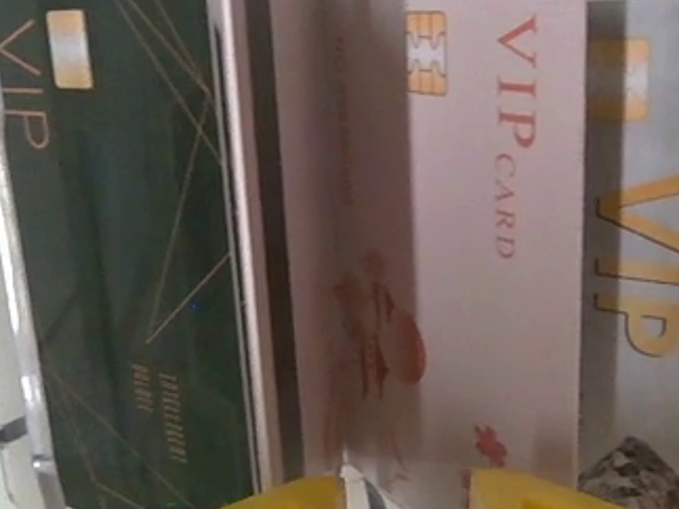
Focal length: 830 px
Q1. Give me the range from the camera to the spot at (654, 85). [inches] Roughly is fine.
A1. 4 inches.

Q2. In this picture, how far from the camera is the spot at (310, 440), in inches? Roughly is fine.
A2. 5 inches.

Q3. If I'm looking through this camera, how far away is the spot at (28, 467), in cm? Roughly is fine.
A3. 16 centimetres.

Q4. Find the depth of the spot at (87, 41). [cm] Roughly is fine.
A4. 11 centimetres.

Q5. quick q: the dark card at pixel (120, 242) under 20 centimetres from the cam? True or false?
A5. True.

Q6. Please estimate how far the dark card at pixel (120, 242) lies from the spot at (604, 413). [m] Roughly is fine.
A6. 0.07 metres.

